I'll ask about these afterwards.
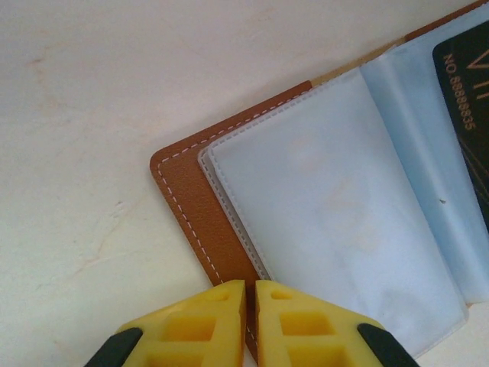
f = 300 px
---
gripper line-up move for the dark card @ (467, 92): right by 7 centimeters, up by 6 centimeters
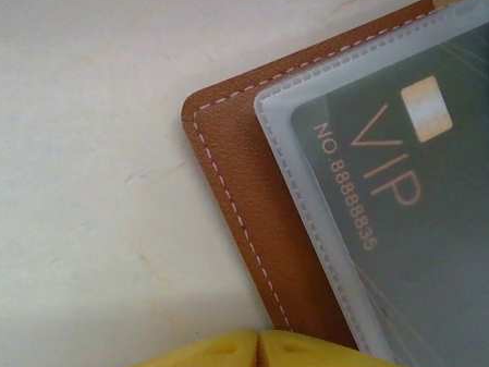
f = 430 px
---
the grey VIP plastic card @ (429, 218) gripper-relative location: right by 3 centimeters, up by 3 centimeters, forward by 0 centimeters
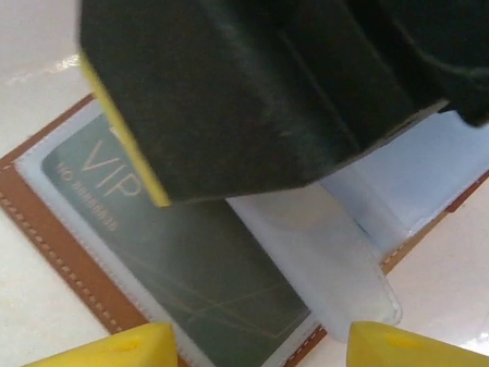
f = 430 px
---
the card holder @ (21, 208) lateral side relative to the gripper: left
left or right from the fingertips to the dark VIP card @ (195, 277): left
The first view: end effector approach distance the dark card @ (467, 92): 3 centimeters
